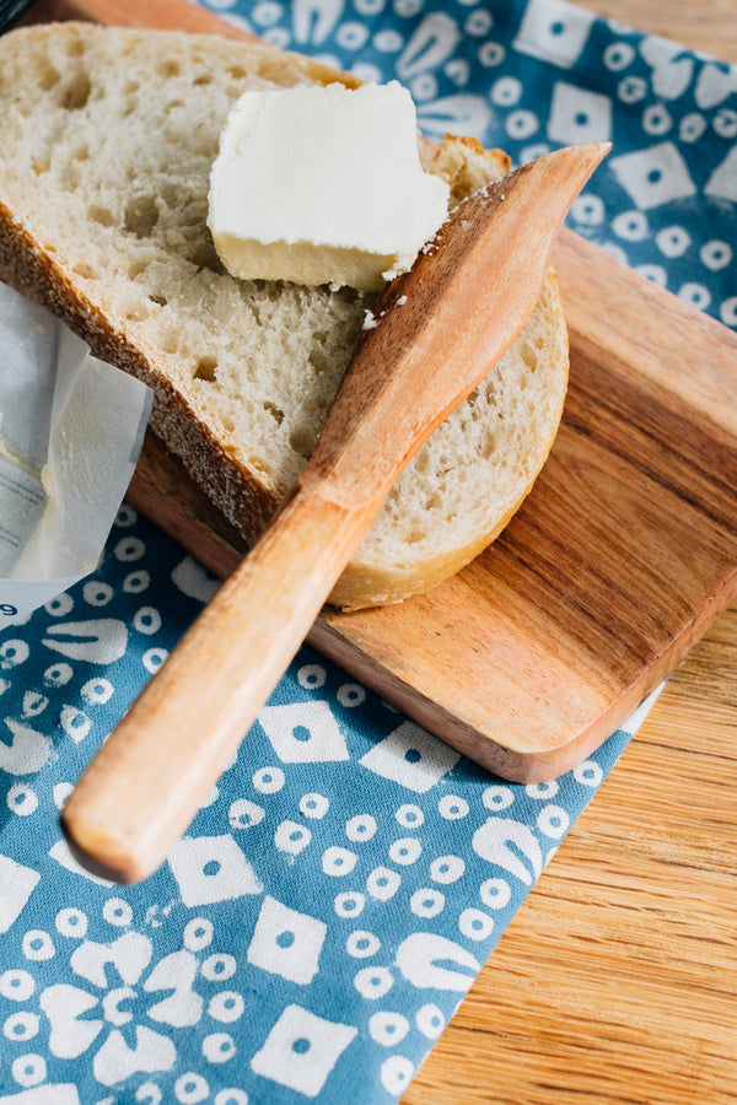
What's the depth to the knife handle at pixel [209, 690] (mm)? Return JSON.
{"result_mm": 252}
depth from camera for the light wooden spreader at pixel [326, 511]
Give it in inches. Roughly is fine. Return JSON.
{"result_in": 11}
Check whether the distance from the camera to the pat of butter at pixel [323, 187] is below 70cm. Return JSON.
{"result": true}
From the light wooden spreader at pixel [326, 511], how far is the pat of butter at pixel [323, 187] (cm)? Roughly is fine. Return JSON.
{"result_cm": 7}
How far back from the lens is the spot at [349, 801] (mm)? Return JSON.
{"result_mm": 311}
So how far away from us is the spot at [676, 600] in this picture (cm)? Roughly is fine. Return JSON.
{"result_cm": 32}
